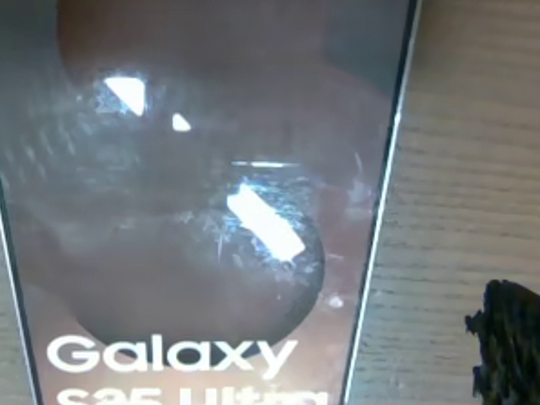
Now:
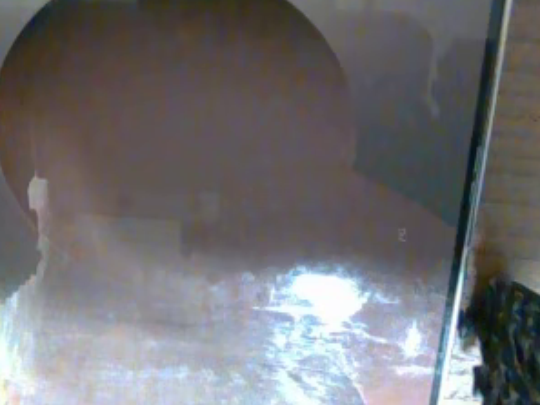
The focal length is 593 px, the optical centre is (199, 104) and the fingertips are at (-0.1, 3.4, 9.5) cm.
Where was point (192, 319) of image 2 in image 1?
[195, 174]
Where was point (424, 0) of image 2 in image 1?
out of view
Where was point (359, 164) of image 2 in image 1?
[323, 54]
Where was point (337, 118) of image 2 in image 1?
[305, 21]
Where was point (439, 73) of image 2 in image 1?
out of view
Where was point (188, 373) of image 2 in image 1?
[191, 217]
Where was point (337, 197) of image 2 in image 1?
[303, 82]
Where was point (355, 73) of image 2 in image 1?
out of view
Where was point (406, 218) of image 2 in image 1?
[357, 95]
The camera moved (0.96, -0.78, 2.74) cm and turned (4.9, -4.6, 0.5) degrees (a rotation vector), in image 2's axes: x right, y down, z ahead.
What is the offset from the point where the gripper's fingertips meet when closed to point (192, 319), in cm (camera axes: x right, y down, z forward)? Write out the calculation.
In image 1: (195, 174)
Lens distortion: small
With the camera's turn undone = (195, 174) rotated by (-4.9, 4.6, -0.5) degrees = (244, 226)
Disparity in y = 226 - 319 = -93 px
Pixels from centre = 226 - 104 = 122 px
Depth = (focal length × move down - pixels from centre × move ahead) / disparity = (593 × (-0.78) - 122 × 2.74) / (-93) = (-462.54 - 334.28) / (-93) = -796.82 / (-93) = 8.6 cm
Right of the camera = (x - centre x) × depth / focal length = (192 - 199) × 8.6 / 593 = -0.1 cm
Down from the camera = (y - centre y) × depth / focal length = (319 - 104) × 8.6 / 593 = 3.1 cm
From the fingertips = (right, down, depth) - fingertips = (-0.1, 3.1, 8.6) - (-0.1, 3.4, 9.5) = (0.0, -0.3, -0.9) cm
Between the fingers? yes
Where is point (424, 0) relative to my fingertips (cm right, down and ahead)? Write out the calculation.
In image 1: out of view, so can't triangulate
Depth by eye ≈ 7.5 cm
Right of the camera = (x - centre x) × depth / focal length = (424 - 199) × 7.5 / 593 = 2.8 cm
Down from the camera = (y - centre y) × depth / focal length = (0 - 104) × 7.5 / 593 = -1.3 cm
From the fingertips = (right, down, depth) - fingertips = (2.8, -1.3, 7.5) - (-0.1, 3.4, 9.5) = (2.9, -4.7, -2.0) cm
Between the fingers? no
